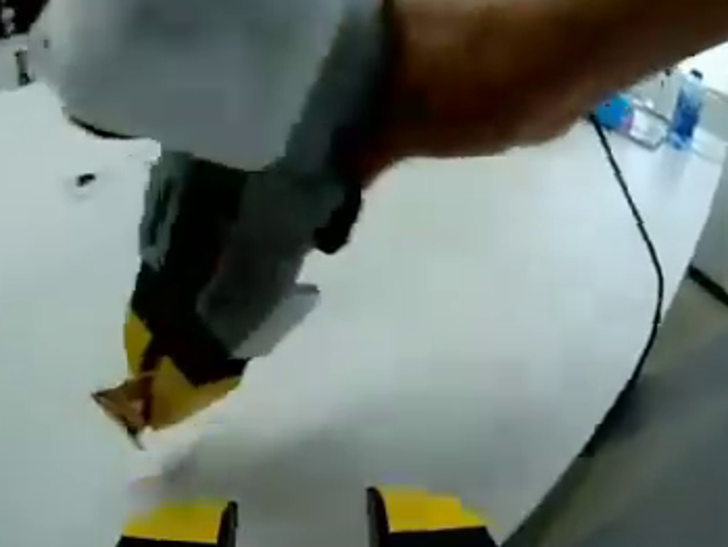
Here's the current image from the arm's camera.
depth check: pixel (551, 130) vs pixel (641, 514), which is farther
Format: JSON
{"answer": "pixel (641, 514)"}
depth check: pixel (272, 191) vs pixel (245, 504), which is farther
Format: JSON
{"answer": "pixel (245, 504)"}
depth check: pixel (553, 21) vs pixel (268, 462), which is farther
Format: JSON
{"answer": "pixel (268, 462)"}
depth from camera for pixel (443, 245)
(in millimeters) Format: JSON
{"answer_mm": 362}
